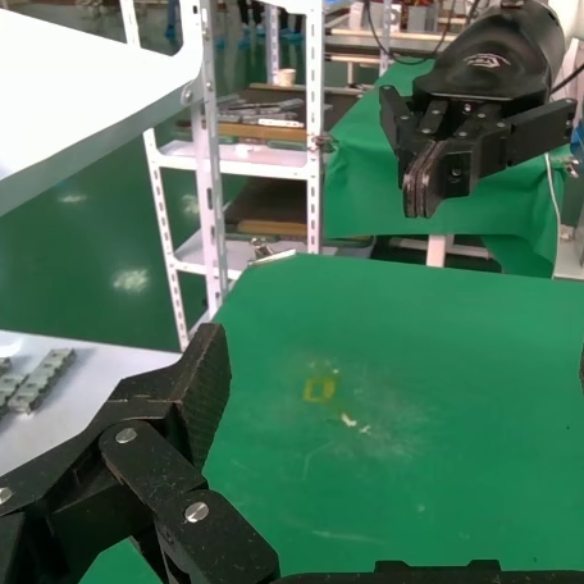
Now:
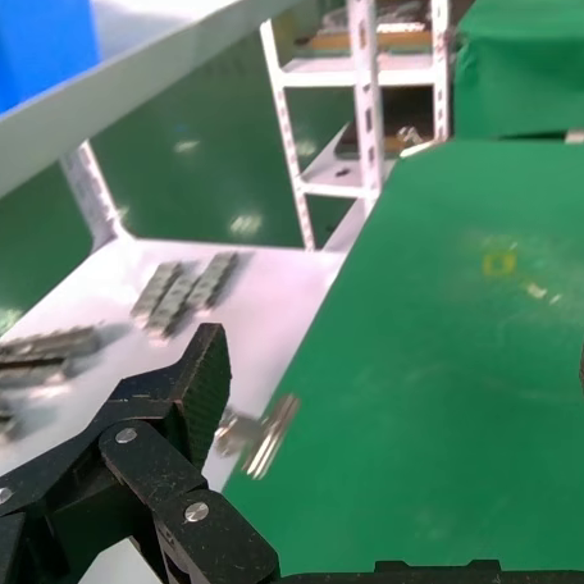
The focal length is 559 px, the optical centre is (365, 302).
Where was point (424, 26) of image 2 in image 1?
[302, 125]
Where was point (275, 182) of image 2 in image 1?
[155, 250]
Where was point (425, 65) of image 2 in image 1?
[300, 162]
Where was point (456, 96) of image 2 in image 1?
[325, 196]
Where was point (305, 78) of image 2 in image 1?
[181, 161]
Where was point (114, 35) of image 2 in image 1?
out of view
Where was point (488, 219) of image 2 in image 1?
[318, 340]
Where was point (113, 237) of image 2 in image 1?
out of view
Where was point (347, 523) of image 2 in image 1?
out of view
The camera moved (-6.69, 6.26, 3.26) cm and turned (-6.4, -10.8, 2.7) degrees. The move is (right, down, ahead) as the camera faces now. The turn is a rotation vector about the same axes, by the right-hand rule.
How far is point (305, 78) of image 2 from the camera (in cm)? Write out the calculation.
Same point in image 1: (181, 161)
Lens distortion: small
Without the rotation = (181, 161) rotated by (6.4, 10.8, -2.7) degrees = (280, 107)
Disparity in y = 107 - 78 = 29 px
Pixels from centre = 107 - 302 = -195 px
Depth = (focal length × move down - pixels from centre × move ahead) / disparity = (559 × 6.26 - (-195) × 3.26) / 29 = (3499.34 - (-635.7)) / 29 = 4135.04 / 29 = 142.6 cm
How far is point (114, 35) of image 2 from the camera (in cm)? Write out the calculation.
Same point in image 1: out of view, so can't triangulate
Depth by eye ≈ 34.7 cm
